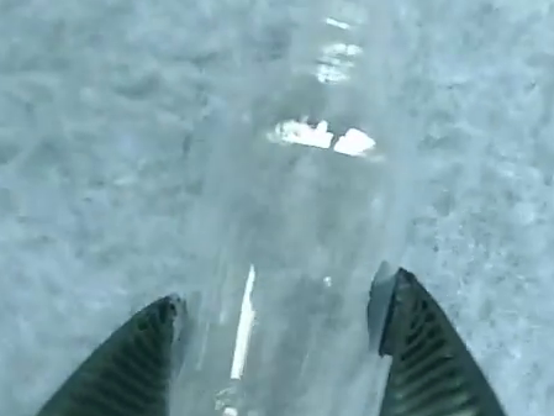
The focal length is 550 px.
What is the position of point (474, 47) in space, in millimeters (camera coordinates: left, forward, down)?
(-44, 122, -36)

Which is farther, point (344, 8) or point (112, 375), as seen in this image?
point (344, 8)

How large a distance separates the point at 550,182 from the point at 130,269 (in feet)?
0.329

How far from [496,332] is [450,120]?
0.054 meters

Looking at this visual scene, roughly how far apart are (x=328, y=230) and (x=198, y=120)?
0.039 metres

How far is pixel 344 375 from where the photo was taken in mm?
130

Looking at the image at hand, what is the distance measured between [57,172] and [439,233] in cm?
8.8

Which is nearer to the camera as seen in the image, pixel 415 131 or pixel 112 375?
pixel 112 375

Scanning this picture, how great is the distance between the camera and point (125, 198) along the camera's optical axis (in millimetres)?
127

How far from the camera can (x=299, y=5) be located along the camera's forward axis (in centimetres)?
11.9

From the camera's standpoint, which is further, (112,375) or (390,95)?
(390,95)

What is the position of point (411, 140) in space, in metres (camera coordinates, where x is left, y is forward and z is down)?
(-0.031, 0.126, -0.016)

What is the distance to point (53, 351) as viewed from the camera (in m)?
0.134

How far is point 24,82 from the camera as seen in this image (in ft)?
0.398

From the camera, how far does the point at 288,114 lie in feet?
0.406

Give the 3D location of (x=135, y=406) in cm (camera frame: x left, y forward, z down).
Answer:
(2.2, 8.9, 3.1)

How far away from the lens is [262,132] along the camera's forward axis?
0.125 meters

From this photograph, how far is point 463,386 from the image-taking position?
0.090 metres

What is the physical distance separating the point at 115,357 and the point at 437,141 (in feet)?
0.267

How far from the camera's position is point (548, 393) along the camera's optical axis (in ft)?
0.456
